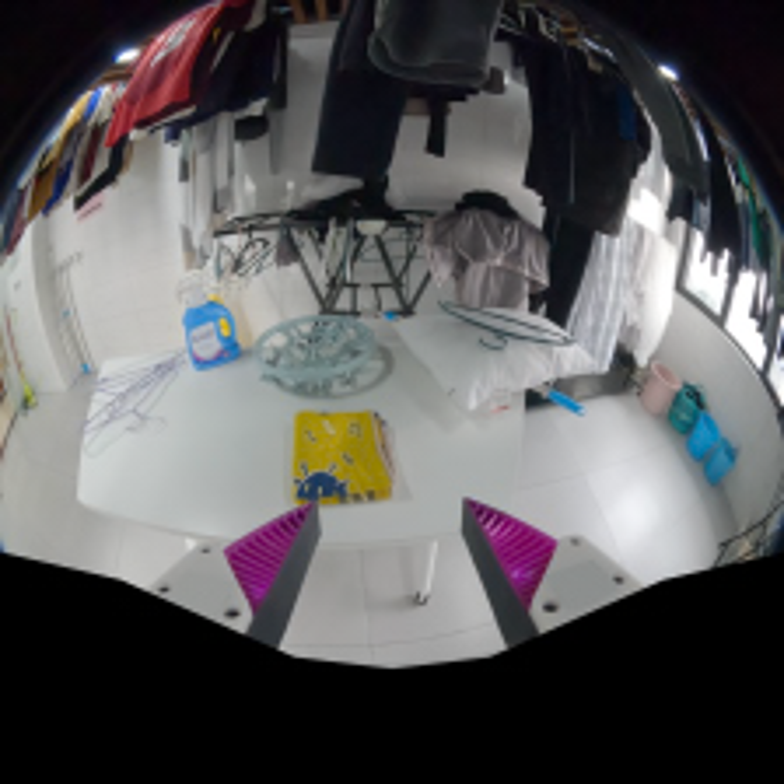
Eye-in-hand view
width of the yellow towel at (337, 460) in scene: 0.17 m
